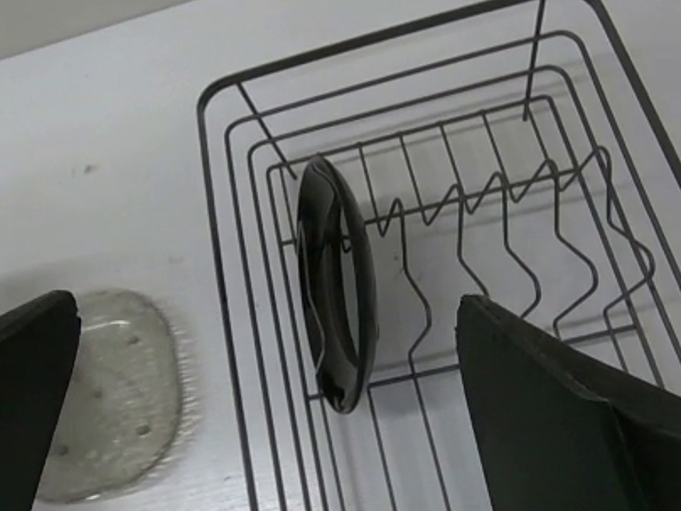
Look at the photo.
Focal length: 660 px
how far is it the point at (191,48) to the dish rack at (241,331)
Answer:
Roughly 26.0 centimeters.
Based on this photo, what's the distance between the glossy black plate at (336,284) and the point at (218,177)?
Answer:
Around 19.2 centimeters.
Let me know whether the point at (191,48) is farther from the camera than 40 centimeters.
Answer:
Yes
